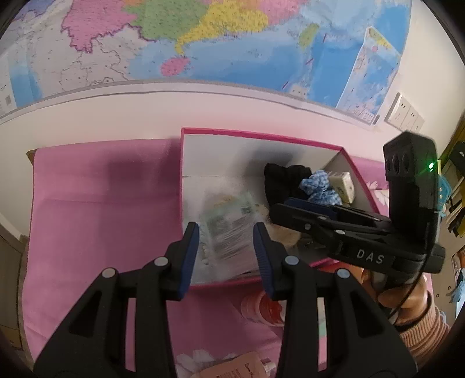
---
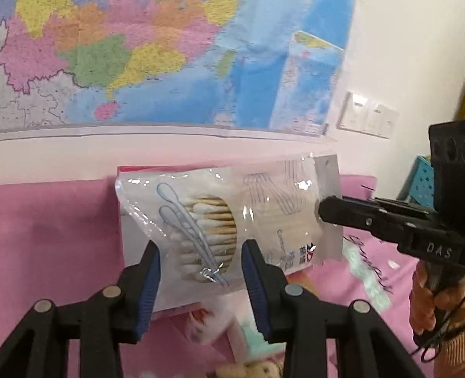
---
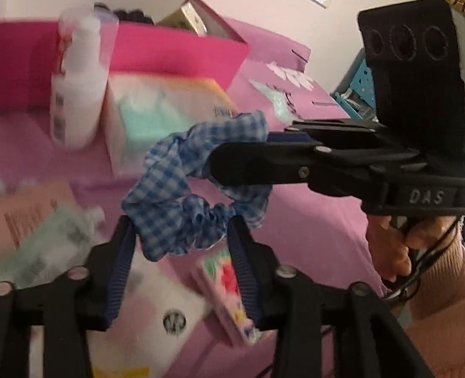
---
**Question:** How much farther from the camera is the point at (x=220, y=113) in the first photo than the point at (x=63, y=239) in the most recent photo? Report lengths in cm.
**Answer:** 12 cm

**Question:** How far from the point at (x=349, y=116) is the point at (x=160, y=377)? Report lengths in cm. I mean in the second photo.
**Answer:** roughly 56 cm

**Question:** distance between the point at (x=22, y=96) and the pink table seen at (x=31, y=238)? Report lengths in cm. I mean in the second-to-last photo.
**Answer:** roughly 22 cm

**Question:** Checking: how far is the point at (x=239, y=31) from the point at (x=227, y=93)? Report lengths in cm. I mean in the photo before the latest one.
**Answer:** roughly 10 cm

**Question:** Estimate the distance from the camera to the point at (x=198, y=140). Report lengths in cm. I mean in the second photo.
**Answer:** roughly 38 cm

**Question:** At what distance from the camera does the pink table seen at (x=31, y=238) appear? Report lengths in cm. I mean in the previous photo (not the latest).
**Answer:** roughly 27 cm

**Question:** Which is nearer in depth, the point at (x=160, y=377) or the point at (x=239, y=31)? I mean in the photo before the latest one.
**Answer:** the point at (x=160, y=377)

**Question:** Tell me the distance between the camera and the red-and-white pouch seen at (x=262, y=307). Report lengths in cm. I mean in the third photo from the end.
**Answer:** roughly 12 cm

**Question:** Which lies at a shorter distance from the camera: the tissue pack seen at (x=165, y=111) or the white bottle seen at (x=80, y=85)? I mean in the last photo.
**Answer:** the white bottle

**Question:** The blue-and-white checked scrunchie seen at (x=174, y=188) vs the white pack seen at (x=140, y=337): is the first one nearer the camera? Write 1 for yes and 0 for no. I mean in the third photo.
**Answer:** 1

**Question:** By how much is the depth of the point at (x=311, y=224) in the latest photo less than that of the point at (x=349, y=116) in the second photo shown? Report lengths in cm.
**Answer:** 18 cm

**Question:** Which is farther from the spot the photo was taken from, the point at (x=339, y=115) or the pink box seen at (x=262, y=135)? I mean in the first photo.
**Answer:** the point at (x=339, y=115)

